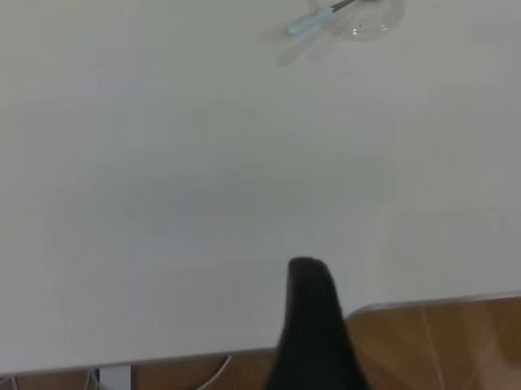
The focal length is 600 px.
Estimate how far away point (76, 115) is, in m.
0.54
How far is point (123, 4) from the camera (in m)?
0.59
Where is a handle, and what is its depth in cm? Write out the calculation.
Location: (302, 24)
Opposite edges: (287, 33), (332, 10)
Size in the image = √((332 - 287)² + (33 - 10)²) = 51 px
True size ≈ 5.0 cm
Distance = focal length · true size / size in the image = 600 · 5.0 / 51 = 58.8 cm
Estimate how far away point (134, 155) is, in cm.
51.8
